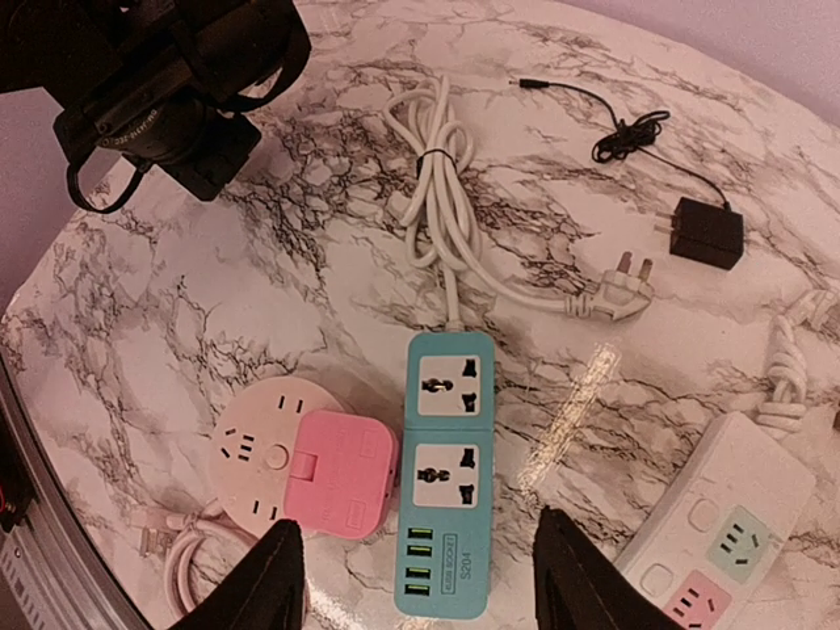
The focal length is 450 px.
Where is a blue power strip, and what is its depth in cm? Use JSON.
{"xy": [450, 399], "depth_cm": 24.2}
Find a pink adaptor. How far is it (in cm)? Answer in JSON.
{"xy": [343, 471], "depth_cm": 22.2}
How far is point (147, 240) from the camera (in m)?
0.386
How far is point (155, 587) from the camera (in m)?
0.255
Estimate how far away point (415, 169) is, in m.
0.346
